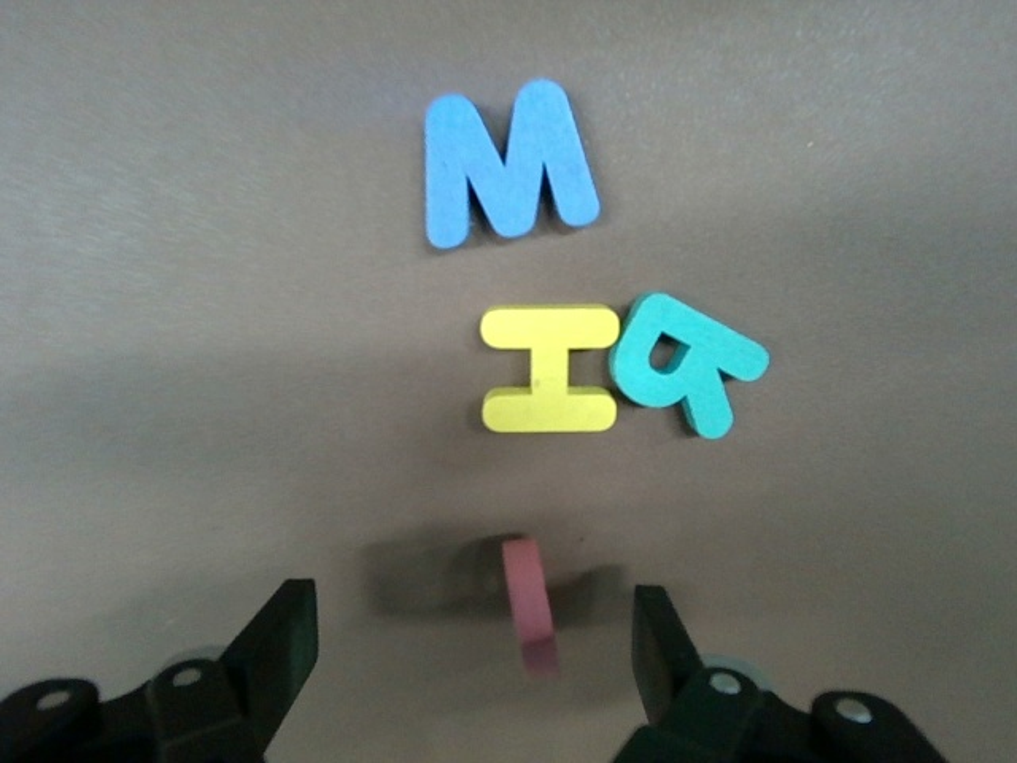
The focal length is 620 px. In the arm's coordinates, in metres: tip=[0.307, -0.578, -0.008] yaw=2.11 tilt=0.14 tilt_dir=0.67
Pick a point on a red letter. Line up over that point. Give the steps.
Red letter: pixel (528, 604)
Where the gripper would land: (475, 618)
Gap right in the image ~ 0.013 m
Gap up in the image ~ 0.016 m
Image right, in the arm's axes = (cos(yaw), sin(yaw)) = (cos(2.11), sin(2.11)) = (-0.513, 0.858)
Image up, in the arm's axes = (-sin(yaw), cos(yaw)) = (-0.858, -0.513)
Move = gap right * image right + gap up * image up = 0.013 * (-0.513, 0.858) + 0.016 * (-0.858, -0.513) = (-0.020, 0.003) m
New position = tip + move = (0.307, -0.578) + (-0.020, 0.003) = (0.287, -0.575) m
Distance to move = sqrt((-0.020)**2 + 0.003**2) = 0.02022 m
Already lined up (within 0.02 m)? 0.02022 >= 0.02, so no
